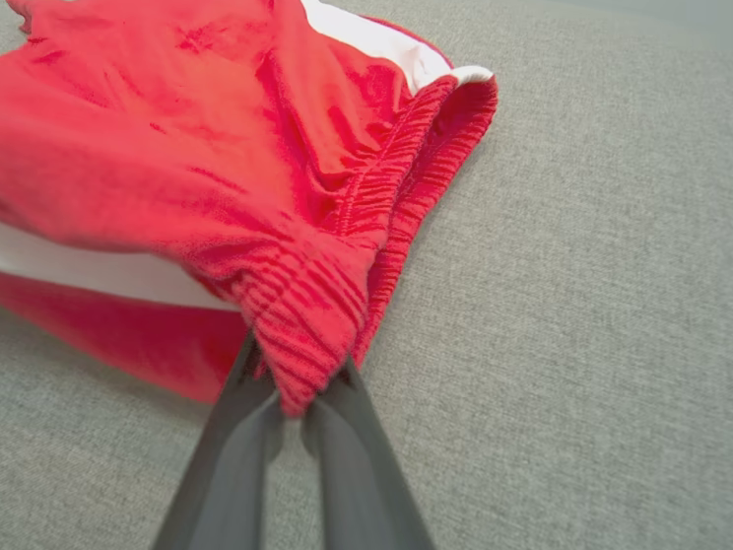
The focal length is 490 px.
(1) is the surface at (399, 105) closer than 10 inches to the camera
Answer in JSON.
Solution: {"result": true}
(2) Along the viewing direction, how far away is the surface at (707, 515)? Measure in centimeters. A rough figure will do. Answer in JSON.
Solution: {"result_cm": 14}
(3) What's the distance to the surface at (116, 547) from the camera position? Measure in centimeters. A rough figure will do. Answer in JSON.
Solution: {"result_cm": 12}
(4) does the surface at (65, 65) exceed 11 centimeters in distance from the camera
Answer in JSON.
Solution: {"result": true}
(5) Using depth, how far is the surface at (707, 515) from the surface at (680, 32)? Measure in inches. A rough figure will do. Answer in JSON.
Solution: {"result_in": 12}
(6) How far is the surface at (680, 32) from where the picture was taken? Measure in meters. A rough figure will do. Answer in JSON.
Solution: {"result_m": 0.34}
